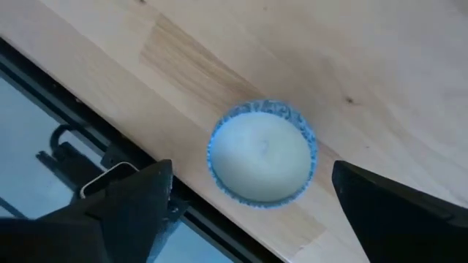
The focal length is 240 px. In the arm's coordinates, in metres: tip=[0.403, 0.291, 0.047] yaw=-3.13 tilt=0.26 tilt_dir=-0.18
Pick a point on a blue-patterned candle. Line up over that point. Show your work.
Blue-patterned candle: at (261, 152)
Going straight down, the gripper lands at: (263, 151)
Error right in the picture ~ -0.001 m
Error up in the picture ~ -0.001 m
Picture right, in the arm's axes = (cos(yaw), sin(yaw)) = (cos(-3.13), sin(-3.13)) = (-1.000, -0.012)
Picture up, in the arm's axes = (-sin(yaw), cos(yaw)) = (0.012, -1.000)
Move = error right * picture right + error up * picture up = -0.001 * (-1.000, -0.012) + (-0.001) * (0.012, -1.000) = (0.001, 0.001) m
New position = tip + move = (0.403, 0.291) + (0.001, 0.001) = (0.404, 0.292) m
Distance to move = sqrt(0.001**2 + 0.001**2) = 0.001 m
Lined up to begin with (within 0.02 m)? 0.001 < 0.02, so yes
